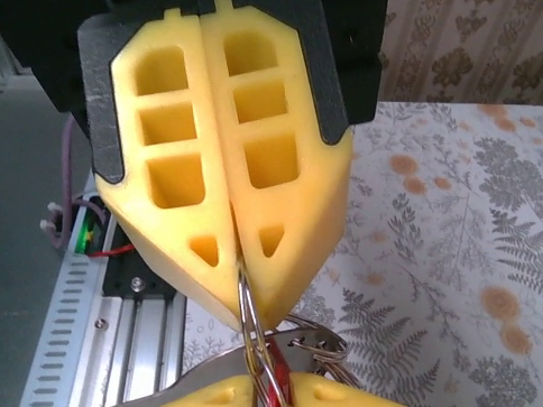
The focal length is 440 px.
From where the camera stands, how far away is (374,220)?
0.516 meters

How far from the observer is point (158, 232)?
0.268ft

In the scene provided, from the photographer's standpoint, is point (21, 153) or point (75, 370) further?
point (21, 153)

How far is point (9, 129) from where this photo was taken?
58.3cm

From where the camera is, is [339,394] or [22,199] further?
[22,199]

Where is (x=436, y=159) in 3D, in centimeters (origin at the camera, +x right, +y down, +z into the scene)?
(22.4, -5.9, 59.8)

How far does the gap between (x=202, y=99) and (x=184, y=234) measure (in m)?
0.028

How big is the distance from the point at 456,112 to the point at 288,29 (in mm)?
658

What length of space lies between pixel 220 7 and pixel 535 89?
2.764 feet

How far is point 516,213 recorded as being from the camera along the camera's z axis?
538 mm

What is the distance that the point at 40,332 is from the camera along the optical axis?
0.394 meters

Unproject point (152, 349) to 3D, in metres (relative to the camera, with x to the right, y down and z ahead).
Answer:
(-0.109, 0.133, 0.392)

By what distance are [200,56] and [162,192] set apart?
0.095 ft

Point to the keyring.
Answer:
(251, 308)

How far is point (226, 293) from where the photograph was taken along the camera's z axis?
0.079 metres

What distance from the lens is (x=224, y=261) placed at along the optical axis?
0.263ft

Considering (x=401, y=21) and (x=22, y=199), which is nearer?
(x=22, y=199)

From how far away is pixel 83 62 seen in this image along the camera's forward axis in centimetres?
9.2
